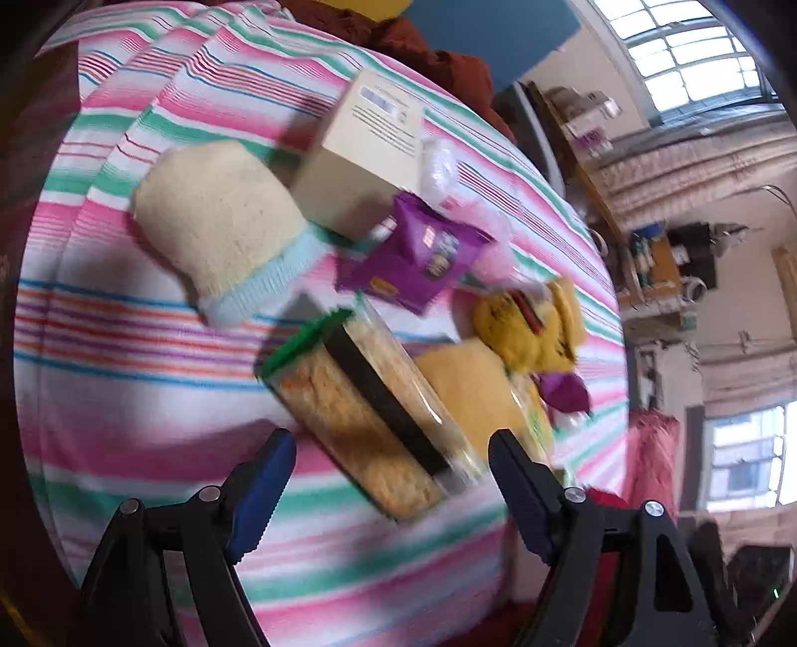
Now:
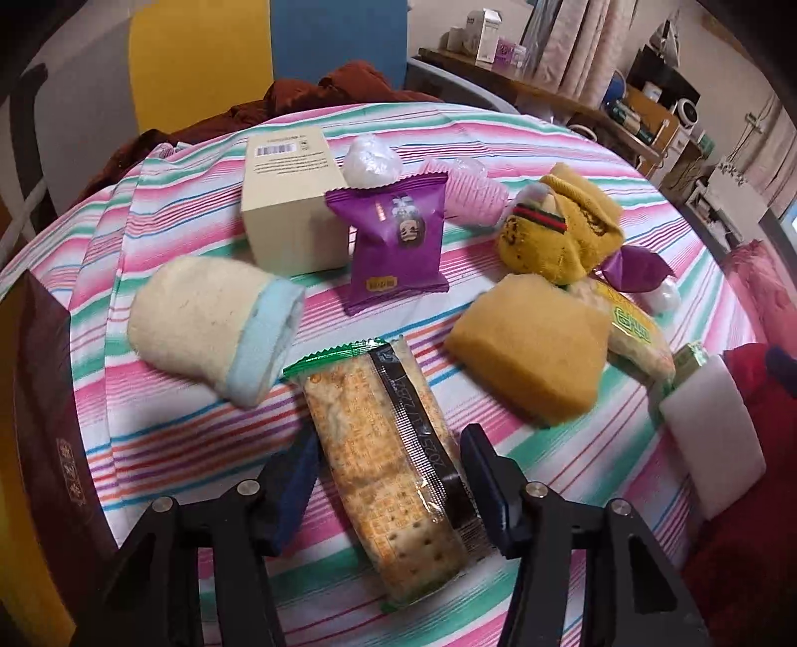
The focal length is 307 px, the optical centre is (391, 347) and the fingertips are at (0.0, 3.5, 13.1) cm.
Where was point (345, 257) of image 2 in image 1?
[363, 236]
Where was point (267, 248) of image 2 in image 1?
[313, 187]
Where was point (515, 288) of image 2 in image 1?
[480, 356]
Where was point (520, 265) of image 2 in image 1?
[487, 334]
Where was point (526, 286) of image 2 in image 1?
[487, 360]
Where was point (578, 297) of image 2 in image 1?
[514, 387]
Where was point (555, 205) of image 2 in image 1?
[545, 312]
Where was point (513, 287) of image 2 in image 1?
[479, 354]
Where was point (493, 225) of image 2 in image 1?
[486, 284]
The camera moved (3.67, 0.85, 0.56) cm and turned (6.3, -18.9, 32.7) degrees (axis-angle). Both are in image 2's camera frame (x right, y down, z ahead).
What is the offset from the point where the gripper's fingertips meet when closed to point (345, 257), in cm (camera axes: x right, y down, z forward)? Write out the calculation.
Same point in image 1: (363, 236)
Lens distortion: small
Without the rotation = (363, 236) rotated by (-6.3, 18.9, -32.7) degrees = (414, 275)
Parallax in x = 414 - 345 = 69 px
Pixels from centre = 414 - 391 = 23 px
Depth = (focal length · move right - pixels from centre · move ahead) / parallax = (307 · 3.67 - 23 · 0.56) / 69 = (1126.69 - 12.88) / 69 = 1113.81 / 69 = 16.1 cm
Right of the camera ≈ -2.5 cm
Down from the camera ≈ -4.9 cm
From the fingertips = (right, down, depth) - fingertips = (-2.5, -4.9, 16.1) - (0.0, 3.5, 13.1) = (-2.5, -8.4, 3.0) cm
Between the fingers? no
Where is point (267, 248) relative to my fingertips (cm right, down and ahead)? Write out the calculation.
Same point in image 1: (313, 187)
Lens distortion: large, but it mostly cancels out here
Without the rotation = (313, 187) rotated by (-6.3, 18.9, -32.7) degrees = (355, 268)
Parallax in x = 355 - 267 = 88 px
Pixels from centre = 355 - 391 = -36 px
Depth = (focal length · move right - pixels from centre · move ahead) / parallax = (307 · 3.67 - (-36) · 0.56) / 88 = (1126.69 - (-20.16)) / 88 = 1146.85 / 88 = 13.0 cm
Right of the camera ≈ -5.8 cm
Down from the camera ≈ -4.7 cm
From the fingertips = (right, down, depth) - fingertips = (-5.8, -4.7, 13.0) - (0.0, 3.5, 13.1) = (-5.8, -8.2, -0.1) cm
Between the fingers? no
